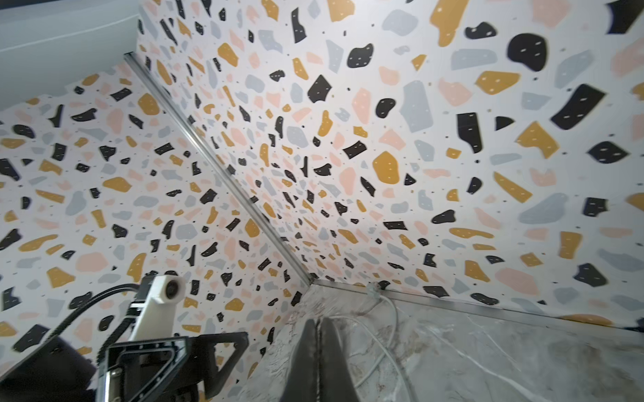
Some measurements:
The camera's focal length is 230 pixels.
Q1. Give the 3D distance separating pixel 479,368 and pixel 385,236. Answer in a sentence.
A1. The direct distance between pixel 479,368 and pixel 385,236 works out to 26.9 cm.

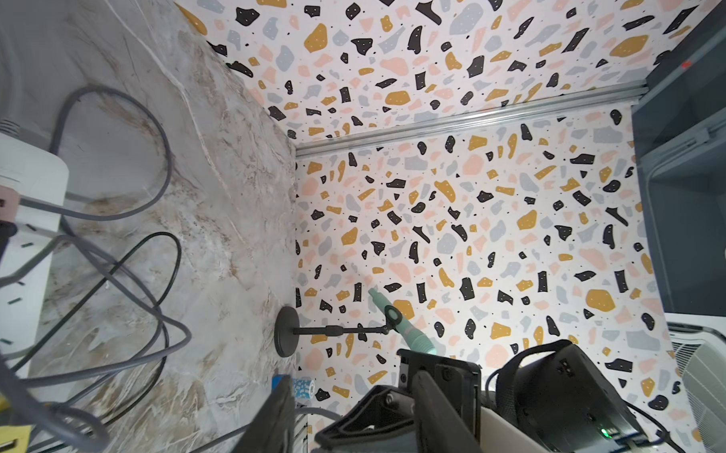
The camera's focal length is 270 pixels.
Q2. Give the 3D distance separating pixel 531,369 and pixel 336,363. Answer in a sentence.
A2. The direct distance between pixel 531,369 and pixel 336,363 works out to 66.1 cm.

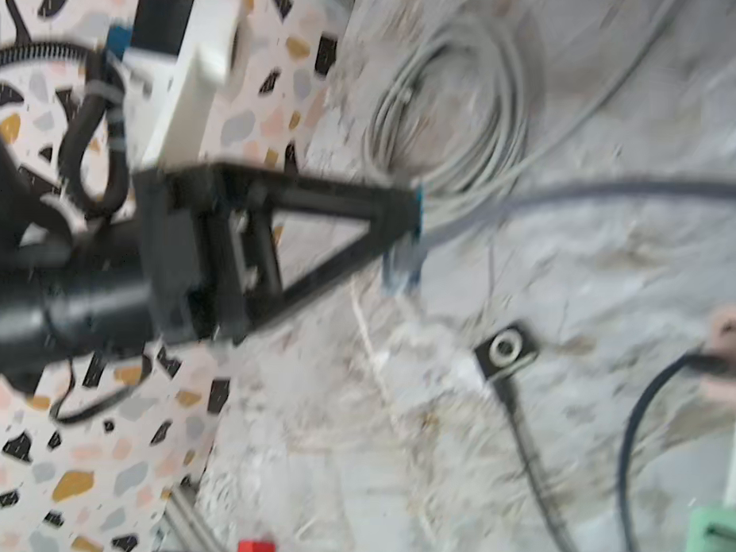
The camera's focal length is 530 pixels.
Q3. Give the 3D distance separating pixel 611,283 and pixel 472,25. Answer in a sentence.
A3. The direct distance between pixel 611,283 and pixel 472,25 works out to 26.5 cm.

